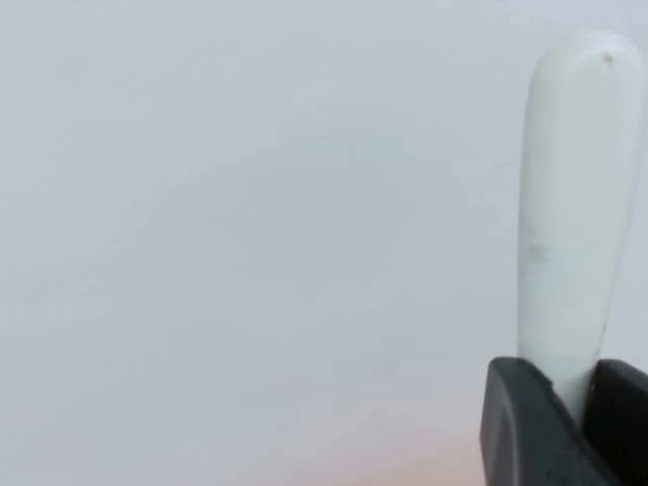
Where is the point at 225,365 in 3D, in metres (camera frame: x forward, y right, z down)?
(0.324, -0.050, 0.060)

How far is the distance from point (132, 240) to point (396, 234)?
0.138 meters

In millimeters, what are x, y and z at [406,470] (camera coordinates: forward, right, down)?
(386, 54, 138)

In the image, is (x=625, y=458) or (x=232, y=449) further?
(x=232, y=449)

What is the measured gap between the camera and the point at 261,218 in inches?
12.11

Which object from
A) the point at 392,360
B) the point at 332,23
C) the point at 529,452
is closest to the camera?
the point at 529,452

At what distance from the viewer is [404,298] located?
0.348 m

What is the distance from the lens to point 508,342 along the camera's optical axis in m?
0.384

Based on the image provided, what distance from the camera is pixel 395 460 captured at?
1.246 feet

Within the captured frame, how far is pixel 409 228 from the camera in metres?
0.337

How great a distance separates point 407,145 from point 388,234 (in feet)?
0.160

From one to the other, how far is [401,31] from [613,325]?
0.248 meters

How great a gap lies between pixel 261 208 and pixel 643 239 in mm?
258

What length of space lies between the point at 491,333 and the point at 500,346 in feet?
0.041

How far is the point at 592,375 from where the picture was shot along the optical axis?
0.355ft

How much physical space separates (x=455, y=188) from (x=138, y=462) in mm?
223

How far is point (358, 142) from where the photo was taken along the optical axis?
312mm

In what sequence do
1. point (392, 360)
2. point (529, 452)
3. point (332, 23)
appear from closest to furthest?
point (529, 452), point (332, 23), point (392, 360)

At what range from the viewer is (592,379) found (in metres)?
0.108

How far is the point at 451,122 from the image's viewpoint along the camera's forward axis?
1.064ft

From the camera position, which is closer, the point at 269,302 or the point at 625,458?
the point at 625,458

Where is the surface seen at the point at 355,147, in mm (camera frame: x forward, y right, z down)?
(312, 18, -53)

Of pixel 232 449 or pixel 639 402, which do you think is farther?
pixel 232 449
